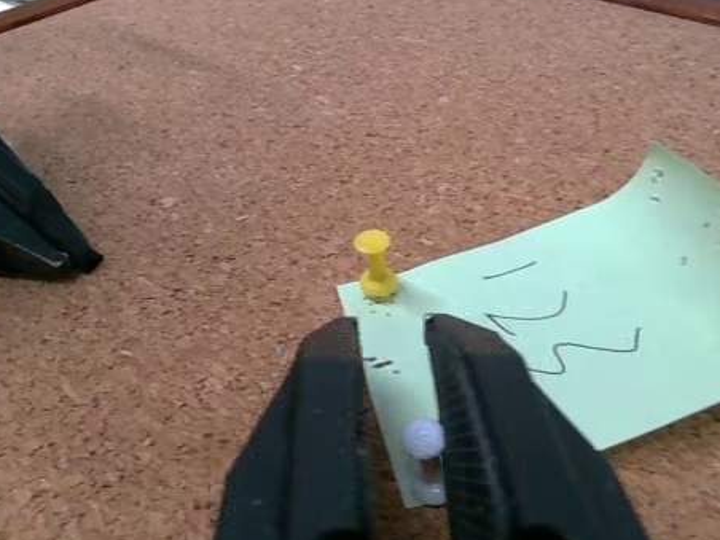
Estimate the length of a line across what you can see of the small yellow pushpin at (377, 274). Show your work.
Physical size: about 1.5 cm
Edge pixels: (371, 229), (381, 302)
Size in pixels = sqrt((381 - 371)^2 + (302 - 229)^2) = 74 px
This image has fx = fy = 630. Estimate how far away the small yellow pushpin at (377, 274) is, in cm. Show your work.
Depth = focal length * physical size / size in pixels = 630 * 1.5 / 74 = 12.8 cm
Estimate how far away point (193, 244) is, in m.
0.14
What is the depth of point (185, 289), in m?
0.13
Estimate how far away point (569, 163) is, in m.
0.15
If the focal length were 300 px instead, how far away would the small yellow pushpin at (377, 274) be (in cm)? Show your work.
Depth = focal length * physical size / size in pixels = 300 * 1.5 / 74 = 6.1 cm
